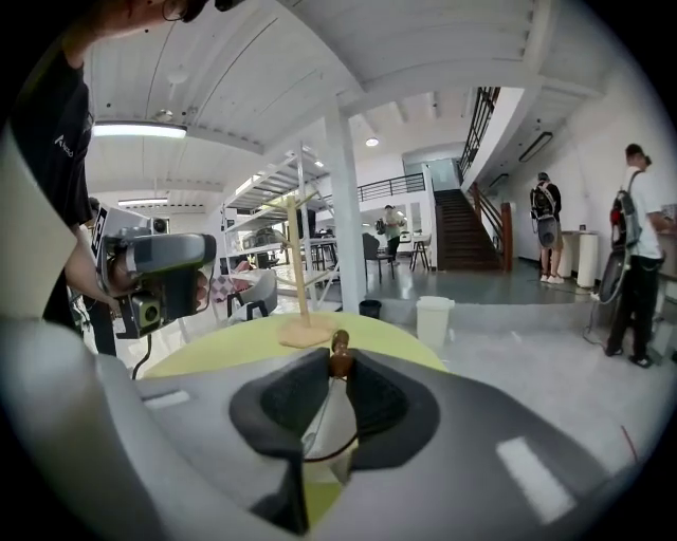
Where along the depth axis is the point at (x=383, y=196), counting from the camera? Report lengths in m. Digits only. 7.22
What's the camera depth reading for the point at (x=402, y=199)? Report lengths in m. Digits only. 6.78
Which lies at the greater depth: the point at (x=482, y=265) or the point at (x=445, y=329)? point at (x=482, y=265)
the point at (x=472, y=315) vs the point at (x=433, y=161), which is further away point at (x=433, y=161)
If I'm looking through this camera, how far away is the point at (x=359, y=278)? Report lengths in m. Digits only. 1.90
